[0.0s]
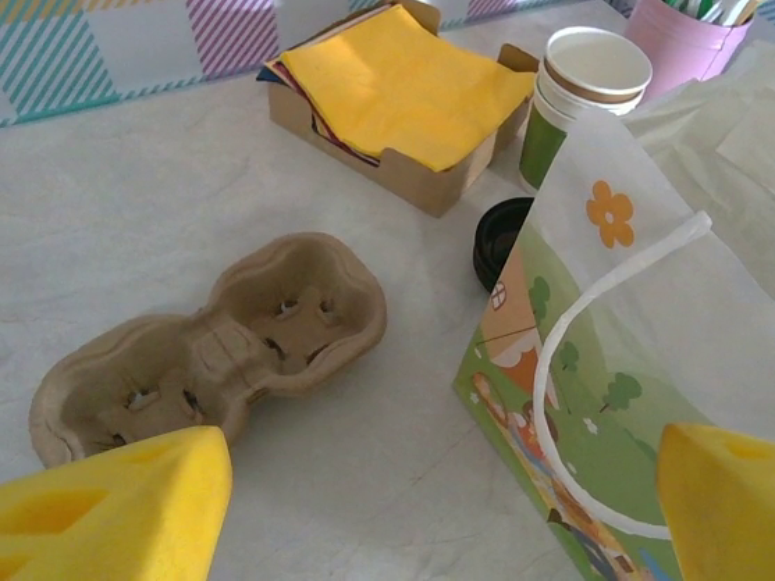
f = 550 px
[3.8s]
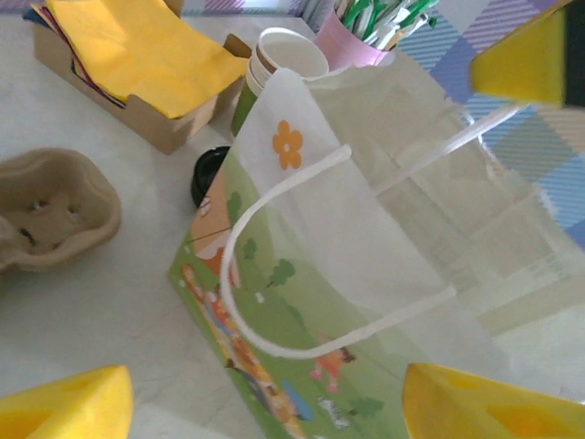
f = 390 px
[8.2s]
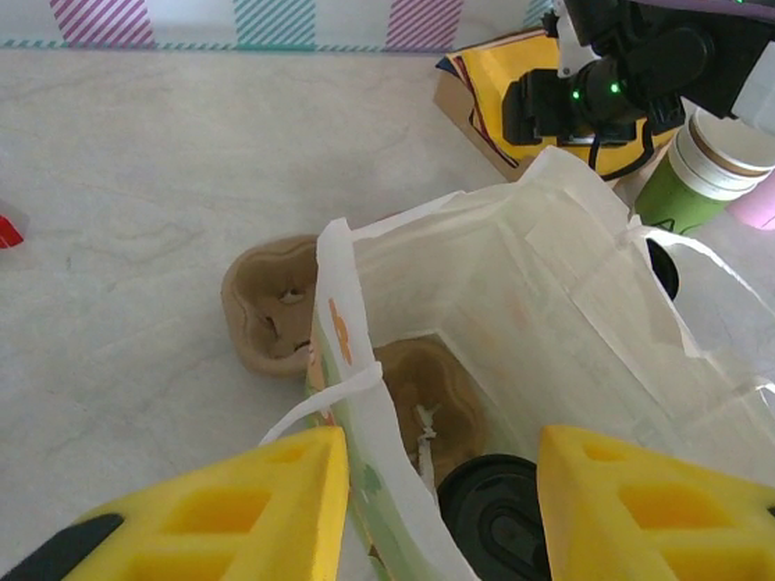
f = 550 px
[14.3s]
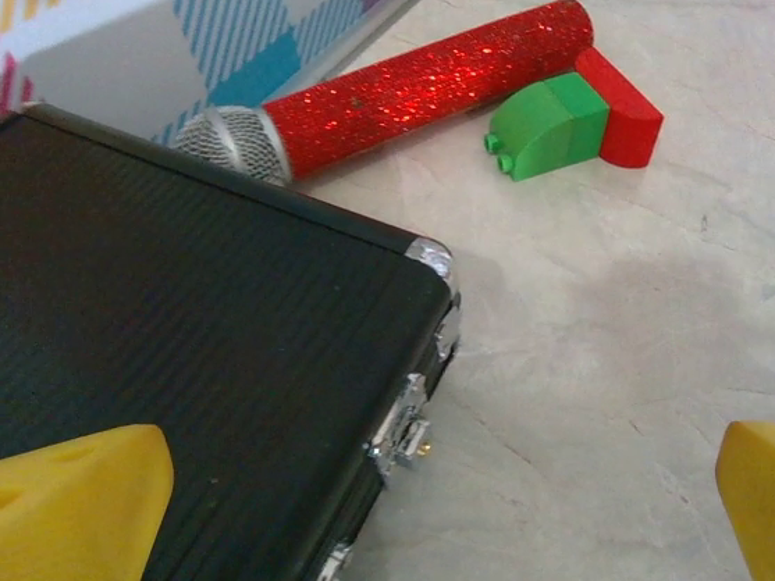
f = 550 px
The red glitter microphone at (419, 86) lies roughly twenty-one centimetres from the fingertips.
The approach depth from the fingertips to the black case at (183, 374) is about four centimetres.
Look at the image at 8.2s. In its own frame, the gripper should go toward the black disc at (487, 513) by three centimetres right and seventeen centimetres down.
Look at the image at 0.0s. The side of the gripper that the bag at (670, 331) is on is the right.
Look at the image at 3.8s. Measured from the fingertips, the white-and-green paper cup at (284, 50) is forty-three centimetres away.
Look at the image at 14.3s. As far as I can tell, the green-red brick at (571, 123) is twenty-six centimetres from the camera.
